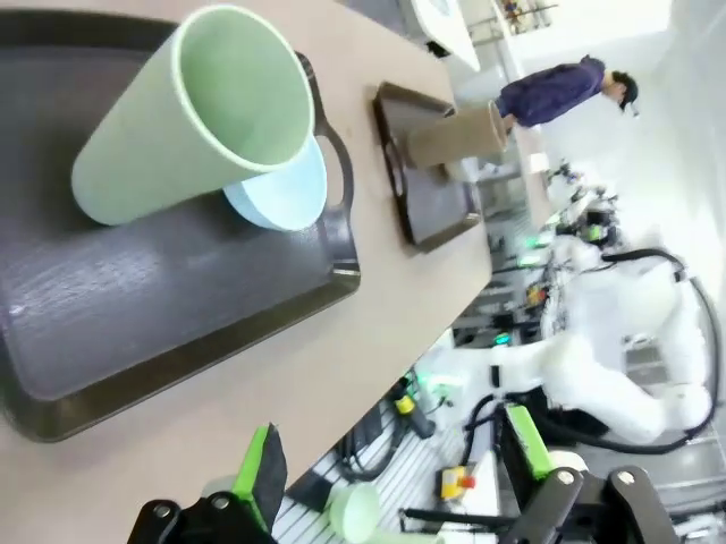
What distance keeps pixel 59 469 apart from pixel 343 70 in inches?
22.76

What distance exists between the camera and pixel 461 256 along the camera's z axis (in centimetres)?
87.2

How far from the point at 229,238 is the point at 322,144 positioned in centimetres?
20.5

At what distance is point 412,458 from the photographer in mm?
898

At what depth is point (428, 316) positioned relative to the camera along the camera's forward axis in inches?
27.22

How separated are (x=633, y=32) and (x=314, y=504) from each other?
5029 millimetres

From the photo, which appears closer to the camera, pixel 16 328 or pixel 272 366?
pixel 16 328

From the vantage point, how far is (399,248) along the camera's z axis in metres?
0.632

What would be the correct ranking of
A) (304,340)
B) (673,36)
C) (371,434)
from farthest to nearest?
1. (673,36)
2. (371,434)
3. (304,340)

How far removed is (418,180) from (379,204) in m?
0.154

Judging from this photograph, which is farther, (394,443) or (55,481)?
(394,443)

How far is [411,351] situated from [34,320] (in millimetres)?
520

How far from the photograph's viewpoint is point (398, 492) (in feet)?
2.724

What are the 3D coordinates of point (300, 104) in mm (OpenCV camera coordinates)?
(-33, -92, 203)

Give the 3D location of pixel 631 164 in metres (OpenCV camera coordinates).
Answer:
(3.369, -1.429, 4.273)

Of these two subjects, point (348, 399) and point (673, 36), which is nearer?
point (348, 399)

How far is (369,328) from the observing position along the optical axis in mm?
533

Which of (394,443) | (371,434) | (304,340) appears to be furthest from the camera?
(394,443)

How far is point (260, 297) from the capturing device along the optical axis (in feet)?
1.229

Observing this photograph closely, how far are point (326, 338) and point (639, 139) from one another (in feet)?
17.486

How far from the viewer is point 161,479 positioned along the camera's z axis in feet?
0.867

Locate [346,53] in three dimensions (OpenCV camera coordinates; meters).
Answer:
(-0.024, -0.340, 0.561)

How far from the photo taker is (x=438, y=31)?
1129 millimetres
